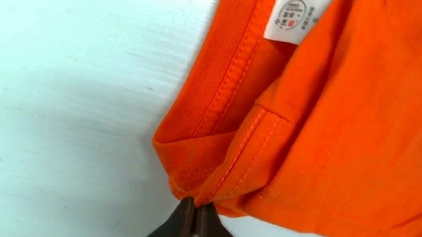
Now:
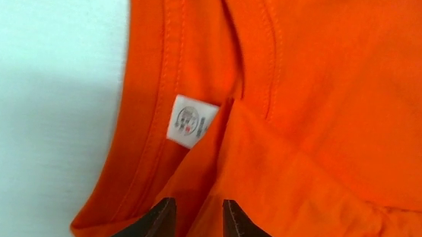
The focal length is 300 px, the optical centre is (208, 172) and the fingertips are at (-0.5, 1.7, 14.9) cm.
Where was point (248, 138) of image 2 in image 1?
[370, 30]
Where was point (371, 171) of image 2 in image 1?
out of view
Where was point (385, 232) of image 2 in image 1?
out of view
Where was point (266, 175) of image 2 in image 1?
[384, 80]
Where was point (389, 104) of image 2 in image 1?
out of view
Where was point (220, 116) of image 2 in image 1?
[338, 3]
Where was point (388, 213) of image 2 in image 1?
out of view
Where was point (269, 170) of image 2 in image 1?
[387, 74]
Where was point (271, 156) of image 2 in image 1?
[390, 56]
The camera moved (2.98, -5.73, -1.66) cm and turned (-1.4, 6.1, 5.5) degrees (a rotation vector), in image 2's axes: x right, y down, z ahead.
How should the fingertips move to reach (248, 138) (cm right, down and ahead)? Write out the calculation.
Same point in image 1: (370, 30)
Lens distortion: small
Without the rotation = (370, 30) rotated by (1.4, -6.1, -5.5) degrees = (319, 15)
Disparity in y = 15 - 138 = -123 px
Pixels from centre = 15 - 172 = -157 px
Depth = (focal length * move down - pixels from centre * move ahead) / disparity = (300 * (-5.73) - (-157) * (-1.66)) / (-123) = (-1719 - 260.62) / (-123) = -1979.62 / (-123) = 16.1 cm
Right of the camera = (x - centre x) * depth / focal length = (248 - 208) * 16.1 / 300 = 2.1 cm
Down from the camera = (y - centre y) * depth / focal length = (138 - 172) * 16.1 / 300 = -1.8 cm
From the fingertips = (right, down, depth) - fingertips = (2.1, -1.8, 16.1) - (-0.5, 1.7, 14.9) = (2.6, -3.5, 1.2) cm
Between the fingers? no
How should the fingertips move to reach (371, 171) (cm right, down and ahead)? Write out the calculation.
Same point in image 1: out of view, so can't triangulate
Depth by eye: about 21.7 cm
Right of the camera = (x - centre x) * depth / focal length = (371 - 208) * 21.7 / 300 = 11.8 cm
Down from the camera = (y - centre y) * depth / focal length = (171 - 172) * 21.7 / 300 = -0.1 cm
From the fingertips = (right, down, depth) - fingertips = (11.8, -0.1, 21.7) - (-0.5, 1.7, 14.9) = (12.3, -1.8, 6.8) cm
Between the fingers? no
